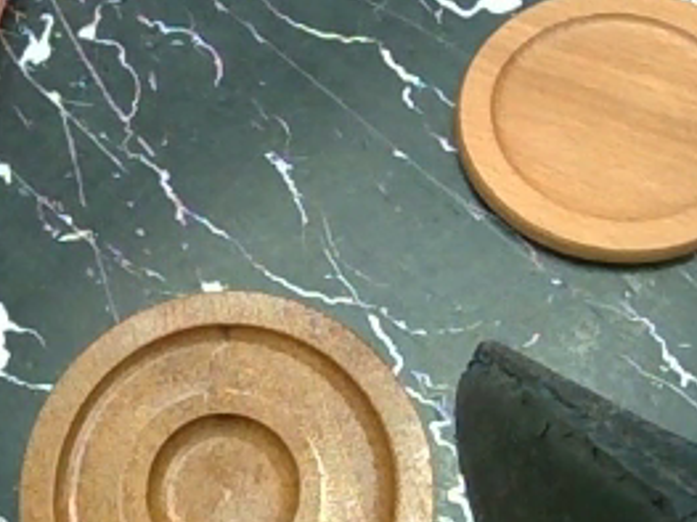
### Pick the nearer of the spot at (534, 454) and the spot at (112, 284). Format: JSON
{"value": "spot at (534, 454)"}

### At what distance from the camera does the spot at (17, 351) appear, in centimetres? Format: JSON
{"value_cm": 32.9}

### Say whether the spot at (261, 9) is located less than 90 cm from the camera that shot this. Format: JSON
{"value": true}

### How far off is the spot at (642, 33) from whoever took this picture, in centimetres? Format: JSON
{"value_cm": 35.8}

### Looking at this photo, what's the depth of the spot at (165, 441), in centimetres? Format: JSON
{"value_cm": 30.9}

